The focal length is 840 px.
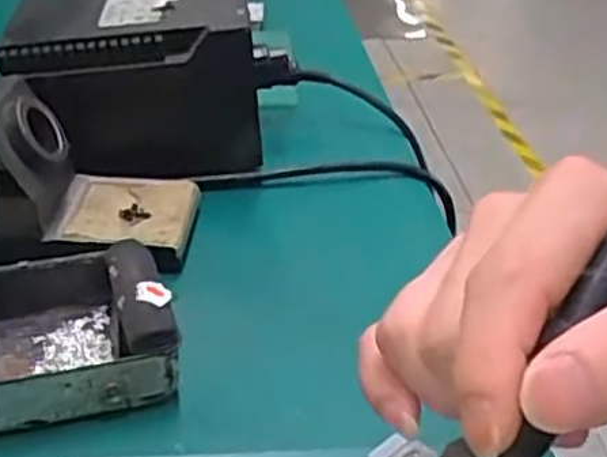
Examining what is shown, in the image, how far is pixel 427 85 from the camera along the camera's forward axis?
8.453 feet

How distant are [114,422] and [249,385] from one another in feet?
0.192

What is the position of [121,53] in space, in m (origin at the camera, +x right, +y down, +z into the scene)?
(-0.097, -0.092, 0.453)

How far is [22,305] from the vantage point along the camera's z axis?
1.206 ft

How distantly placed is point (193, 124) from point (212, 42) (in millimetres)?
73

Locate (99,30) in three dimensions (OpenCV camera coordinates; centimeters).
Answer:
(-10.9, -10.5, 45.6)

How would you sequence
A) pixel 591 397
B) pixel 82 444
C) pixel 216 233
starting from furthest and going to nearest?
pixel 216 233 > pixel 82 444 > pixel 591 397

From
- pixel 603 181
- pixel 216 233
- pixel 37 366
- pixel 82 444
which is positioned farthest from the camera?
pixel 216 233

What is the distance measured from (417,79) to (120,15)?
2188 mm

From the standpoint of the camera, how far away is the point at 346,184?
0.503 meters

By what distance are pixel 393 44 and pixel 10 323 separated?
2428mm

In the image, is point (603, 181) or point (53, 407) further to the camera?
point (53, 407)

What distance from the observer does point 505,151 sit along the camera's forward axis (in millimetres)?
2368

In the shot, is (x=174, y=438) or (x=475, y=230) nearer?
(x=475, y=230)

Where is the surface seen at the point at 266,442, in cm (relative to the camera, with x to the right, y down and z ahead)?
(-1.4, 8.0, 31.2)

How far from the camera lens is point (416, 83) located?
8.468 feet

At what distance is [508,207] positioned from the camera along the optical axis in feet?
0.790

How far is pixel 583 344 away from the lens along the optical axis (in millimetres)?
196

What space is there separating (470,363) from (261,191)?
0.991 feet

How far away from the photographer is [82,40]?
0.454m

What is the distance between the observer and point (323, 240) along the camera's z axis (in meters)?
0.477

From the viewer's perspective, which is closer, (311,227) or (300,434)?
(300,434)

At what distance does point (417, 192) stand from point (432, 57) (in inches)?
88.36
